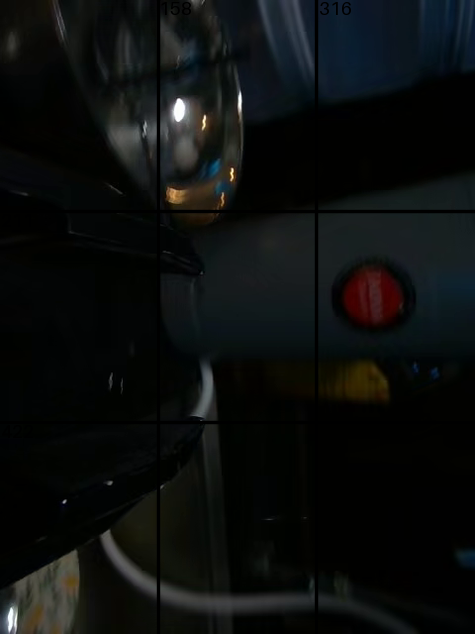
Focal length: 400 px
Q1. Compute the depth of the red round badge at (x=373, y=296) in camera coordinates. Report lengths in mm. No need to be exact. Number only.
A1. 243

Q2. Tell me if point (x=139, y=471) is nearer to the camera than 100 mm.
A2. yep

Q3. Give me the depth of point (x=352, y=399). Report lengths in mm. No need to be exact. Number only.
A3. 414

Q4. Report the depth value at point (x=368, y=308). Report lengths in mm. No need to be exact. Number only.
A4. 246

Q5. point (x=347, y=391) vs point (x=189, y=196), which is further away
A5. point (x=347, y=391)

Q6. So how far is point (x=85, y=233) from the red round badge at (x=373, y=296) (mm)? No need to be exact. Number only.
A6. 207

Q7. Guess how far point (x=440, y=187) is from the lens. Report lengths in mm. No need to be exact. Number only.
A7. 245

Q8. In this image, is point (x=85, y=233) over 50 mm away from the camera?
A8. yep

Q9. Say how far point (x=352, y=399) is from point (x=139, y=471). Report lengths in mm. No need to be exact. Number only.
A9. 369

